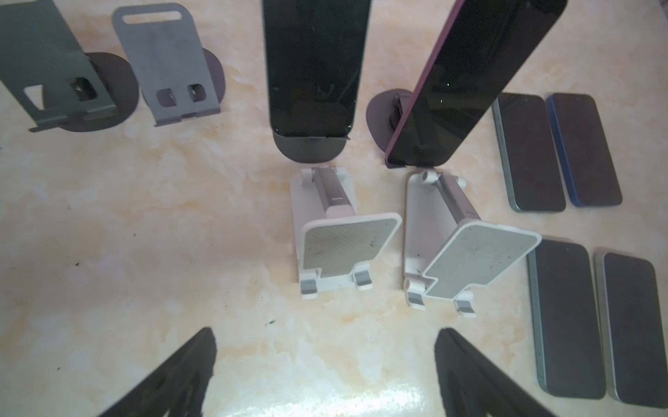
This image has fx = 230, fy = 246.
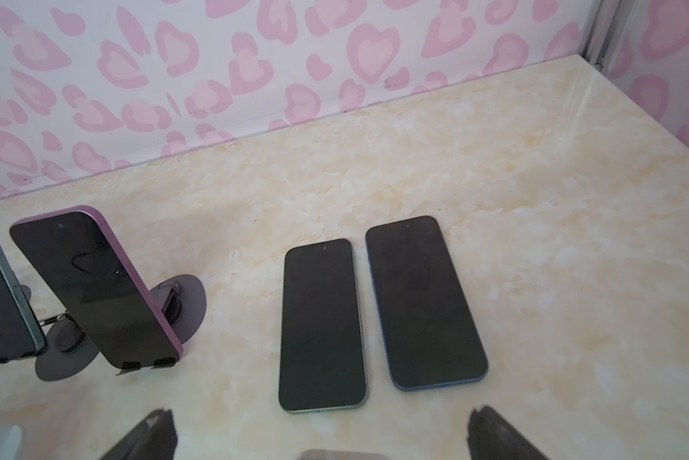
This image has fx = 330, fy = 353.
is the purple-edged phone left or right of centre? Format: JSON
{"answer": "left"}
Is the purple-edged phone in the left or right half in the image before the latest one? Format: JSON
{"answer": "right"}
